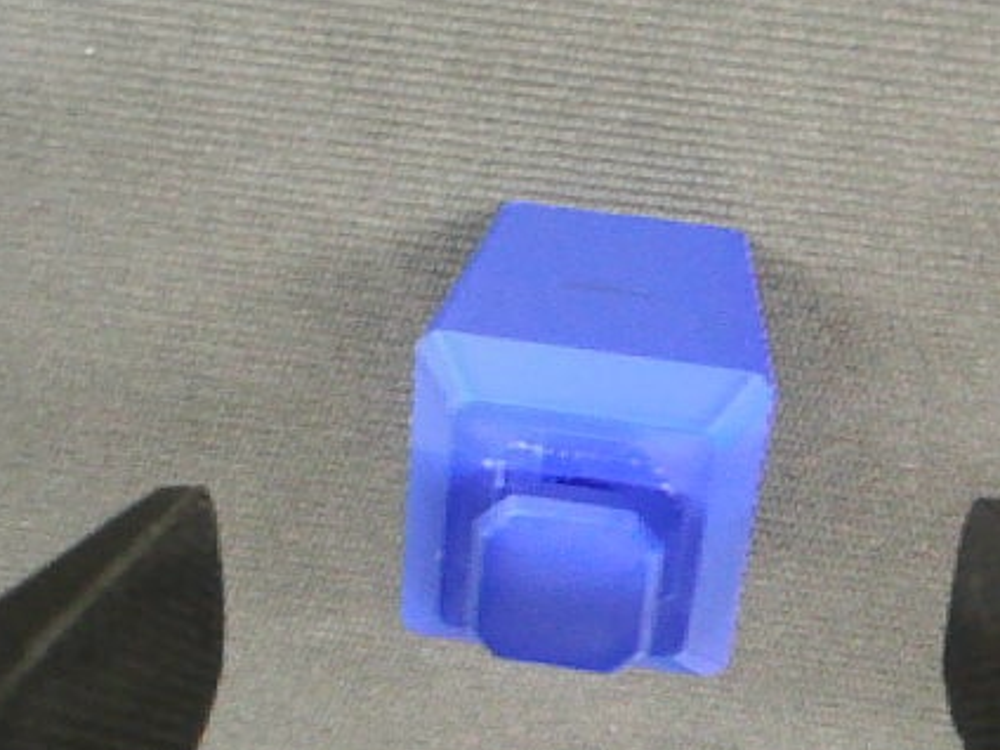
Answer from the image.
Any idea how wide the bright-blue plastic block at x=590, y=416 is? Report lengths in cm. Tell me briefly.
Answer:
The bright-blue plastic block at x=590, y=416 is roughly 4.5 centimeters across.
